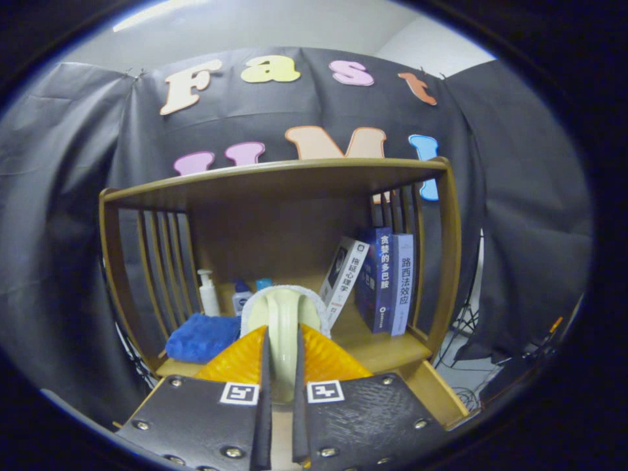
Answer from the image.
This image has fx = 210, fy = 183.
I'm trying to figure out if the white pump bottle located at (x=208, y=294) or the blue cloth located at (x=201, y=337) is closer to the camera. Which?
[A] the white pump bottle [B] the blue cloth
B
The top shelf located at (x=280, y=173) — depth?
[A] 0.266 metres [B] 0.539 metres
A
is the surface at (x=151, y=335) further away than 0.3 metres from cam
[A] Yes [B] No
A
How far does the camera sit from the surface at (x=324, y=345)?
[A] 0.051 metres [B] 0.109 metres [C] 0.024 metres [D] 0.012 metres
B
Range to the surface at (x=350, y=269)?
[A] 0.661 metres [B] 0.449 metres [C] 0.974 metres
B
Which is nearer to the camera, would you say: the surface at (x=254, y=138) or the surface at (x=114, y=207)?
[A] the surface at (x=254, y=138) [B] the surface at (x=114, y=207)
B
